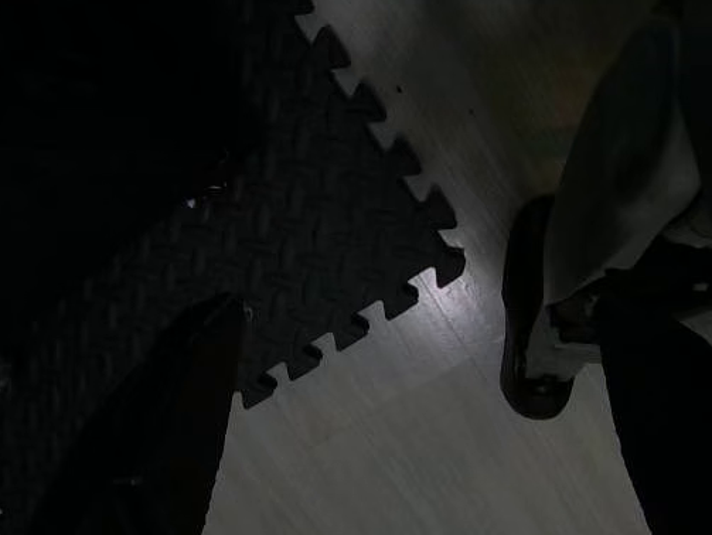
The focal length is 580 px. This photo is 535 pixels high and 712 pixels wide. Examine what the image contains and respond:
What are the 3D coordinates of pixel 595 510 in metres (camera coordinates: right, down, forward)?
(0.238, 0.241, 0.571)

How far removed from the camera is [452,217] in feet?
1.771

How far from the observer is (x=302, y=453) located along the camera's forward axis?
2.002 ft

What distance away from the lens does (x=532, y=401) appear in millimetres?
522

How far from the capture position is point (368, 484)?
1.986 feet

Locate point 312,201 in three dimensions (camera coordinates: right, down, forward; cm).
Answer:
(-4.1, -6.2, 54.6)

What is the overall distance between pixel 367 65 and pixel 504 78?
0.126m

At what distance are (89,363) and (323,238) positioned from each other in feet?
0.909

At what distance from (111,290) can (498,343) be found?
1.260ft

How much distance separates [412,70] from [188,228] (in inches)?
10.19

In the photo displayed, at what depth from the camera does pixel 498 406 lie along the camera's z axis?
571 mm

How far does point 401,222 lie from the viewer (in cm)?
54.2

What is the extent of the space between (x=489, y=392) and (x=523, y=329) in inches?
3.42

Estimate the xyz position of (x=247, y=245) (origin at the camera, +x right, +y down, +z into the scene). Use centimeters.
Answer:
(-10.4, -2.2, 55.9)

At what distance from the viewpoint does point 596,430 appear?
557 mm

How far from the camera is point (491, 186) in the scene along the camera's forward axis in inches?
20.94

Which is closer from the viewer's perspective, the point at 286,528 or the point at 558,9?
the point at 558,9

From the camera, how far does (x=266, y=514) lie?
2.057 feet

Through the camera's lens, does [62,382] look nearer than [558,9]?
No

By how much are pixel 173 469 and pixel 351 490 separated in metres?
0.571
